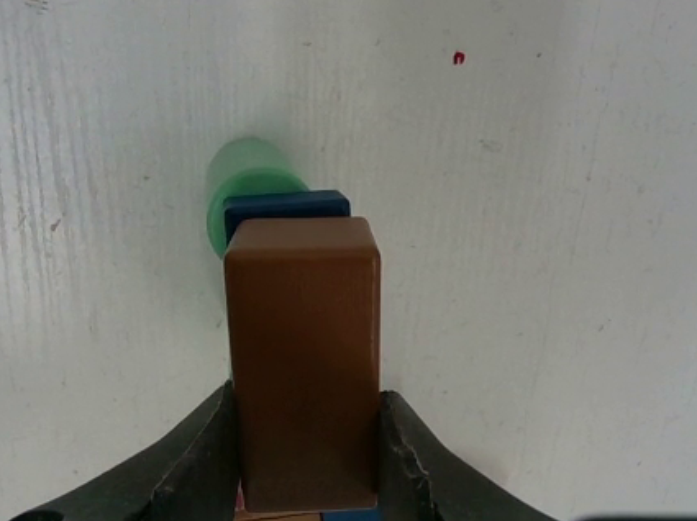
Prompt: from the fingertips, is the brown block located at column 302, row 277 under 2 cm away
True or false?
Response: False

